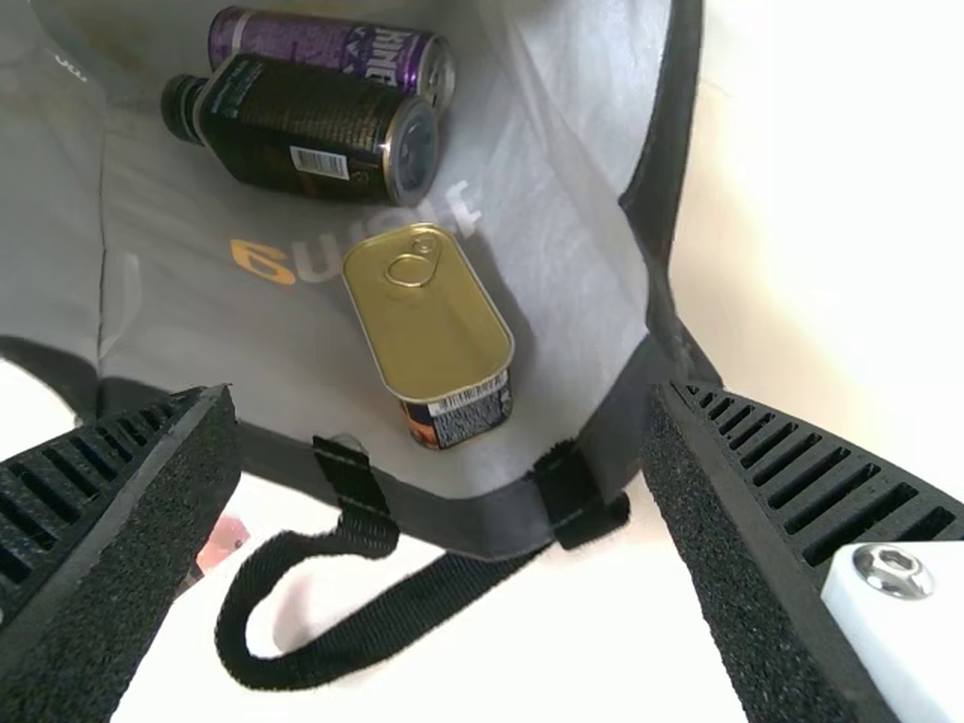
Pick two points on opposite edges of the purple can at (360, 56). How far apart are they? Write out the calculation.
True size ≈ 15.3 cm
Opposite edges: (209, 29), (453, 74)
Size in pixels = √((453 - 209)² + (74 - 29)²) = 248 px
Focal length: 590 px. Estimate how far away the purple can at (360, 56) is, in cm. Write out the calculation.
Distance = focal length · true size / size in pixels = 590 · 15.3 / 248 = 36.4 cm
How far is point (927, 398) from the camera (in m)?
0.27
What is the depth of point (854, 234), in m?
0.31
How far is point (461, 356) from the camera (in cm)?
24.9
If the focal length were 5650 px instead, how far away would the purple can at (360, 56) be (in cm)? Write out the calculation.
Distance = focal length · true size / size in pixels = 5650 · 15.3 / 248 = 348.6 cm
